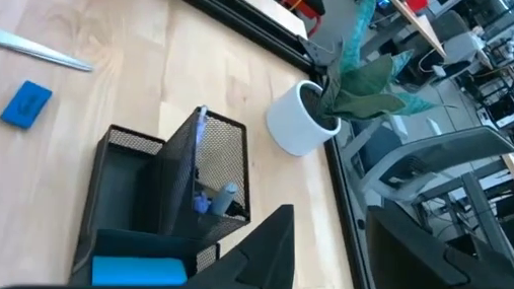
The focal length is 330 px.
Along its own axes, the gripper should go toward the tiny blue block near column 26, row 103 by 9.4 inches to the left and 0.2 inches up.
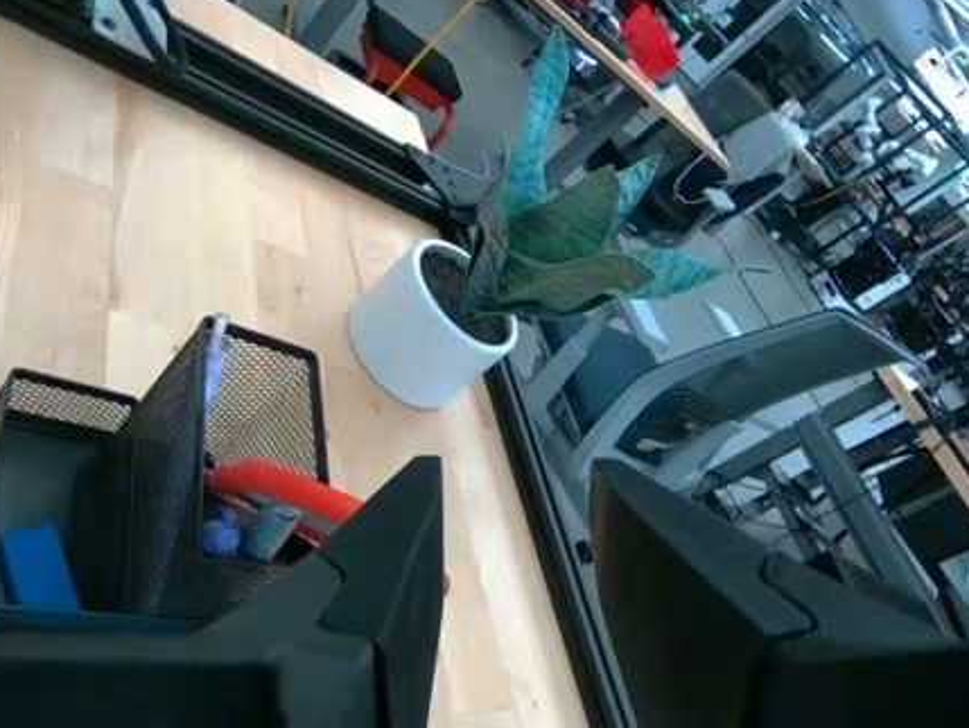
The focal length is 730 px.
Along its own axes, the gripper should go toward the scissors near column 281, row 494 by 2.3 inches to the left and 2.3 inches down.
